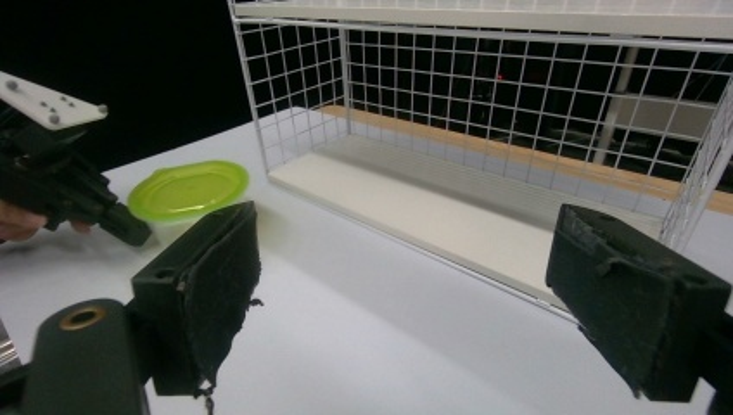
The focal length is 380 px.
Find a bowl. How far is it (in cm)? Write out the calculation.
Pixel: (187, 189)
Edges: (143, 218), (235, 162)
Span in the image = sqrt((235 - 143)**2 + (218 - 162)**2) = 108 px
Real span ~ 10.0 cm
Depth = focal length * real span / span in the image = 380 * 10.0 / 108 = 35.2 cm
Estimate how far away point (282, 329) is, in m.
0.277
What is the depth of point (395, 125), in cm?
61.3
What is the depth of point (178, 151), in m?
0.572
